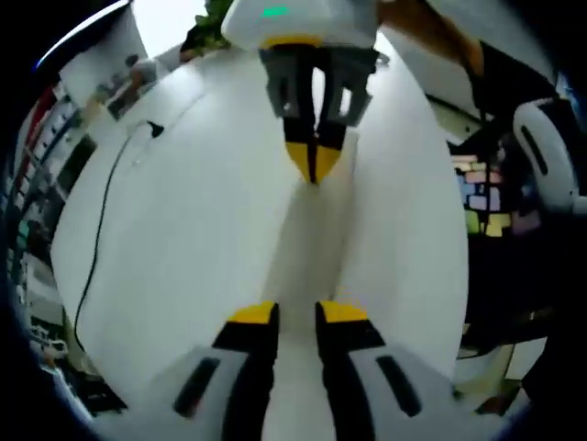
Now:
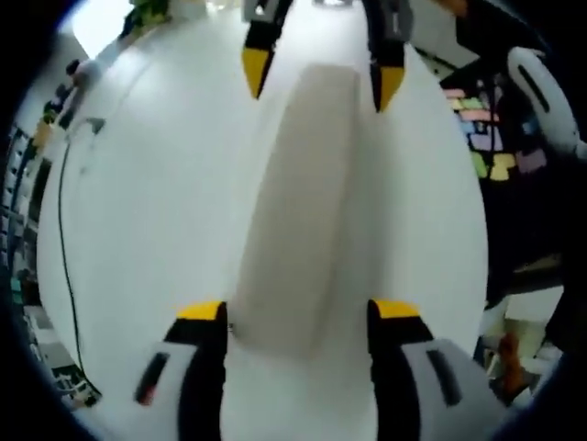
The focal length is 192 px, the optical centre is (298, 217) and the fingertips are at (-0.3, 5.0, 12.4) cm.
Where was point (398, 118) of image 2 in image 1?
[397, 173]
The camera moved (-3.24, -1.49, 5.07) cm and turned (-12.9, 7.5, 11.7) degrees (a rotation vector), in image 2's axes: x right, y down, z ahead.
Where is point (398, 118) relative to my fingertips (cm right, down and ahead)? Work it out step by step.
Same point in image 1: (397, 173)
Lens distortion: too large to triangulate
Estimated depth: about 15.7 cm
Right of the camera: about 10.2 cm
Down from the camera: about -10.0 cm
Offset = (right, down, depth) - fingertips = (10.2, -10.0, 15.7) - (-0.3, 5.0, 12.4) = (10.5, -15.0, 3.3) cm
Between the fingers? no
